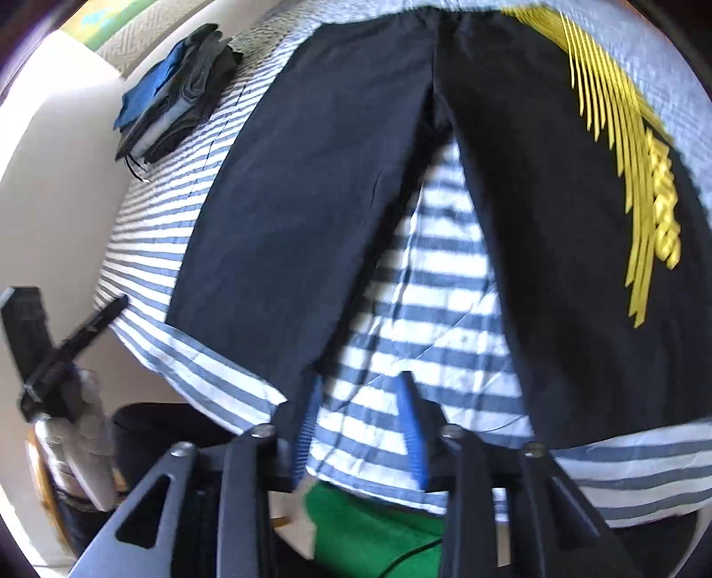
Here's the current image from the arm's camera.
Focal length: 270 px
Between point column 184, row 259 and point column 293, row 415, the greater distance from the camera belongs to point column 184, row 259.
As far as I can tell, point column 512, row 323 is 12.7 cm from the camera.
Between point column 302, row 459 and point column 418, row 375, the one that lies farther from the camera is point column 418, row 375.
Point column 220, row 110 is at a depth of 32.4 cm.
The depth of point column 363, row 451 is 14.5 cm.
